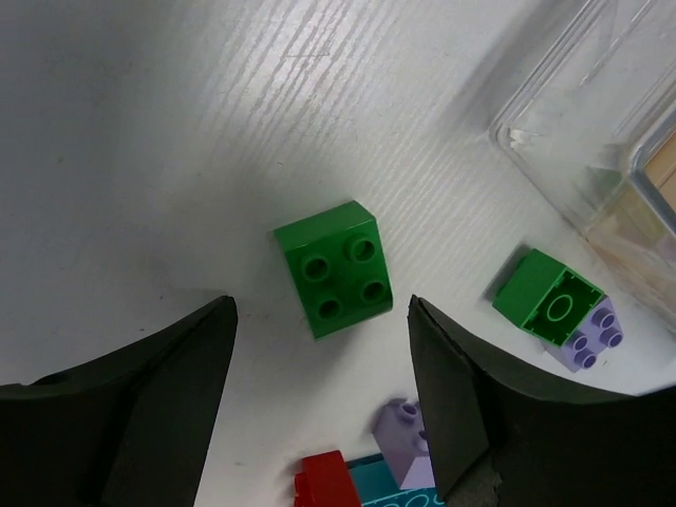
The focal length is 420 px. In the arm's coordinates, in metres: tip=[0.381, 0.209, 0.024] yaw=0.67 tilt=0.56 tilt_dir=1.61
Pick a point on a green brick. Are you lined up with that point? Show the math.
Green brick: pixel (332, 248)
Spot straight below the gripper: (320, 305)
Error right in the image ≈ 0.002 m
Error up in the image ≈ 0.025 m
Image right, in the arm's axes = (cos(yaw), sin(yaw)) = (cos(0.67), sin(0.67)) = (0.784, 0.621)
Image up, in the arm's axes = (-sin(yaw), cos(yaw)) = (-0.621, 0.784)
Move = error right × image right + error up × image up = 0.002 × (0.784, 0.621) + 0.025 × (-0.621, 0.784) = (-0.014, 0.021) m
Target = tip + move = (0.381, 0.209) + (-0.014, 0.021) = (0.367, 0.230) m
Distance to move = √((-0.014)² + 0.021²) = 0.025 m
Lined up (within 0.02 m)? 0.025 ≥ 0.02, so no
